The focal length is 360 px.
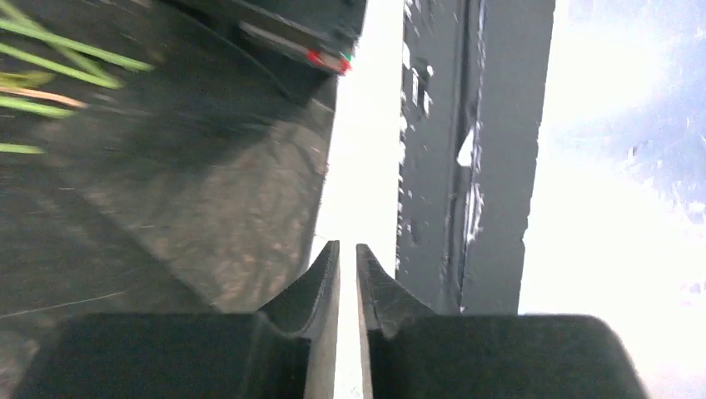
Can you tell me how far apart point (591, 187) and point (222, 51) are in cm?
31.8

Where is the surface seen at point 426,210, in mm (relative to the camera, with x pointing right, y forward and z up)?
(58, 291, -6)

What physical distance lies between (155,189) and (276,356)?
24.2 cm

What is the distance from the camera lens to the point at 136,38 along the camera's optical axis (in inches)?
8.67

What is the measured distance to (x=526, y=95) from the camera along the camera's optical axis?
0.279 meters

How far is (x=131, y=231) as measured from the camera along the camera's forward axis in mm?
249

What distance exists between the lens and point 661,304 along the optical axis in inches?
14.63

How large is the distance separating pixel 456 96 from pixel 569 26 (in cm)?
10.4

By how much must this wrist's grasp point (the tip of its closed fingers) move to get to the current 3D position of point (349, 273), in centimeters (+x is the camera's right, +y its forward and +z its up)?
(-0.2, 14.2, -3.8)

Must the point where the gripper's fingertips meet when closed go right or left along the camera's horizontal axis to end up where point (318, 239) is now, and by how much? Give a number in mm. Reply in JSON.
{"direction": "left", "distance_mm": 26}

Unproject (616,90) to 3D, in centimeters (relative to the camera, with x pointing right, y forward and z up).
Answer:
(21.7, 29.3, 9.4)

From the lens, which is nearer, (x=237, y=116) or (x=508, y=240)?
(x=237, y=116)

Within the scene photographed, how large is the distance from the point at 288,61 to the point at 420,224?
15.9cm

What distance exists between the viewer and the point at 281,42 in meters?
0.158

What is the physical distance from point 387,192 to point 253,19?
0.540ft

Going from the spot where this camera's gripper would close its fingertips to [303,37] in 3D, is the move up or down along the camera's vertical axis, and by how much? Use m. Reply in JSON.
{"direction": "up", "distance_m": 0.088}

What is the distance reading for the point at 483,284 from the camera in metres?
0.317

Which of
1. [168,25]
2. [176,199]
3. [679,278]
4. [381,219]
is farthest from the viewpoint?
[679,278]

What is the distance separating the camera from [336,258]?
0.121 m

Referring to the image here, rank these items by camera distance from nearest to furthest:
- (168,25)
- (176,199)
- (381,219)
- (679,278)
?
(168,25) < (176,199) < (381,219) < (679,278)

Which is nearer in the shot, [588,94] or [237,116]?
[237,116]

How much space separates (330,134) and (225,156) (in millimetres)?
75

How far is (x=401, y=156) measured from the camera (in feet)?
0.903

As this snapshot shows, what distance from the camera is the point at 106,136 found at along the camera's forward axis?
0.231 m

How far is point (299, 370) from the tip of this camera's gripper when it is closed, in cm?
9.8

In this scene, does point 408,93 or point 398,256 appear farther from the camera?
point 398,256

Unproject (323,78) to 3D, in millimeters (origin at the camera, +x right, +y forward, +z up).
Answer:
(-22, 249, 87)
